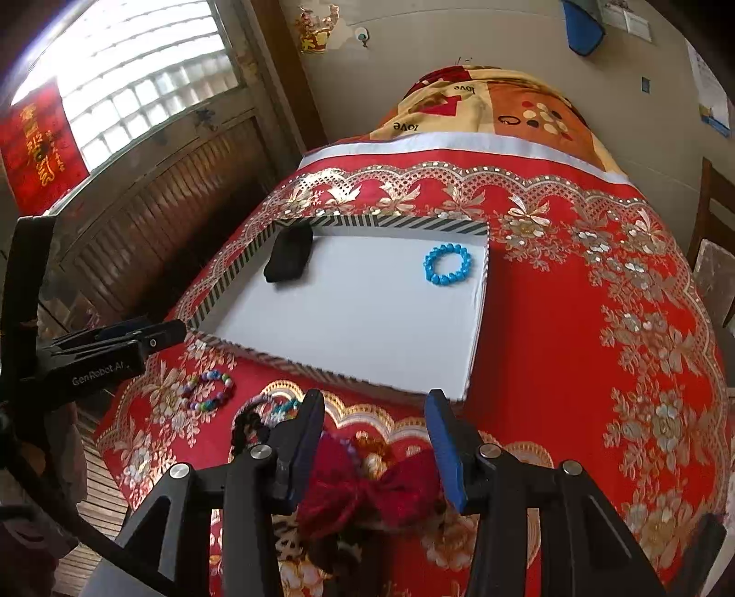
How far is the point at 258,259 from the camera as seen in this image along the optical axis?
0.40m

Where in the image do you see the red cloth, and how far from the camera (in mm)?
[573, 321], 238 mm

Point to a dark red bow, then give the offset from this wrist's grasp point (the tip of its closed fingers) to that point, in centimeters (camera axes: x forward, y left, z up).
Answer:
(367, 492), offset (3.0, 0.3, -7.0)

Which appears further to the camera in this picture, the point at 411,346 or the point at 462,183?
the point at 462,183

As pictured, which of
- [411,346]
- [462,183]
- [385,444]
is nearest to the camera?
[385,444]

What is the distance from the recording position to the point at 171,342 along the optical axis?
17.1 cm

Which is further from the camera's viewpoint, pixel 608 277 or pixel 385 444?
pixel 608 277

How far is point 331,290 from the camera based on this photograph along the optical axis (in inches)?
13.21

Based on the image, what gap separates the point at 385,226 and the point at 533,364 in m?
0.25

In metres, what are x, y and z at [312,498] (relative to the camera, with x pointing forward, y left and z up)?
(0.166, 0.039, -0.118)

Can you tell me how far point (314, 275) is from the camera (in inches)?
14.11

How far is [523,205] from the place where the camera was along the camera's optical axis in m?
0.36

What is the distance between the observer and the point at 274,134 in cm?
66.3

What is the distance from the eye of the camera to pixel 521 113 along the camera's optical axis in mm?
419

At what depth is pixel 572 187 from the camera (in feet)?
1.10

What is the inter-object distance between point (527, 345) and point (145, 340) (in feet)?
1.02

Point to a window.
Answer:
(137,82)

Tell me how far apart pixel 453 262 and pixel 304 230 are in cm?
21.9

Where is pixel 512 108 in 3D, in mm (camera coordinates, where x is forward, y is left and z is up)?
(434, -320, 490)

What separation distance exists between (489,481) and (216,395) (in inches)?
11.85
